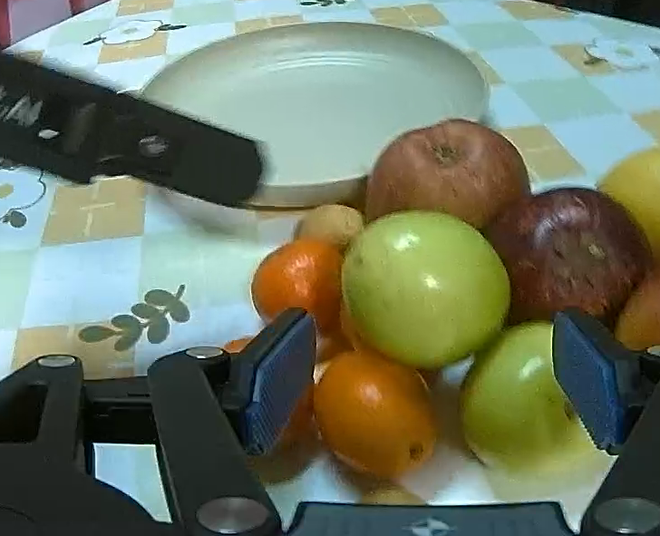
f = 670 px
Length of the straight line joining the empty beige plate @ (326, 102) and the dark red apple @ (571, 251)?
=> About 0.219 meters, straight-line.
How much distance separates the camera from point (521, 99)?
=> Point (521, 99) sits about 0.385 meters away.
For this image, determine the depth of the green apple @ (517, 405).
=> Approximately 0.180 meters.
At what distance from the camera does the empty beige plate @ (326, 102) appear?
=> The empty beige plate @ (326, 102) sits about 0.386 meters away.
